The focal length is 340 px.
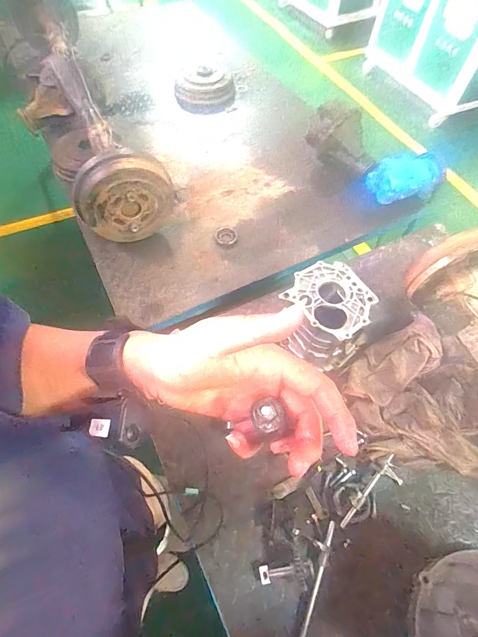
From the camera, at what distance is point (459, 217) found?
110.6cm

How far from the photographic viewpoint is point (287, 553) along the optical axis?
633 mm

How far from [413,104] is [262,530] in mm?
2469

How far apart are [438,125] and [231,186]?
164.0 cm

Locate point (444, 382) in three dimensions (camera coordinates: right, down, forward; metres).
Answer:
(0.460, 0.145, 0.757)

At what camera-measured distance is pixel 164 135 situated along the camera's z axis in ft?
4.294

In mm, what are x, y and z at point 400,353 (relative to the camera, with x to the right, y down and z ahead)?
(368, 81, 771)

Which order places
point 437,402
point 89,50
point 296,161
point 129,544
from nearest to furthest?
point 129,544 → point 437,402 → point 296,161 → point 89,50

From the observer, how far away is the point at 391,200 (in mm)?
1024

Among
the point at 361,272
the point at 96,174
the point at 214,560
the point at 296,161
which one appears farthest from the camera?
the point at 296,161

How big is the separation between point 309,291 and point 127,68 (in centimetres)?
132.9

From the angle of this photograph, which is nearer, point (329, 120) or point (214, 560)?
point (214, 560)

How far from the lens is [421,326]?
81.5 cm

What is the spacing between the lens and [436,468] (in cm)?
71.0

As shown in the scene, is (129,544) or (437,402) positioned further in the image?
(437,402)

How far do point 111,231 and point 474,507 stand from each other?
106.4 cm

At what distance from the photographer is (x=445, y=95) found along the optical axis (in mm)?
1919

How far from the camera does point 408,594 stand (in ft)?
2.009

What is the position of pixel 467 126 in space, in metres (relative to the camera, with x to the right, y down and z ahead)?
(1.287, -1.079, 1.900)

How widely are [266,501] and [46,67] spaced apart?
1380mm

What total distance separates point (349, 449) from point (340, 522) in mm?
563

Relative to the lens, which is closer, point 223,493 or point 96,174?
point 223,493

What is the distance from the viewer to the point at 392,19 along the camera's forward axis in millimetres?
1938
